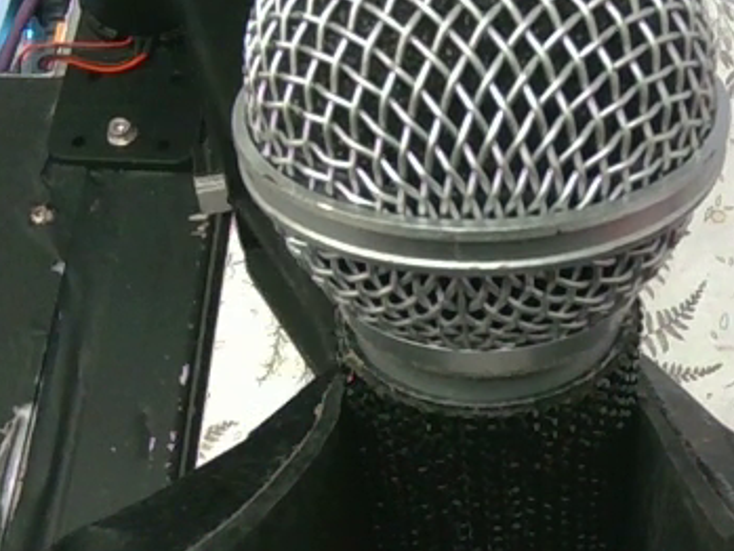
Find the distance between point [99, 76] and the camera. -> 47.7 cm from the camera.
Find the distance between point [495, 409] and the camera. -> 9.9 cm from the camera.
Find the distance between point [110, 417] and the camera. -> 40.5 cm from the camera.
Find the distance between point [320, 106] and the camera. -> 8.4 cm from the camera.
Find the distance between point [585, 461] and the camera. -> 10.7 cm from the camera.
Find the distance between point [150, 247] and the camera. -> 44.1 cm from the camera.
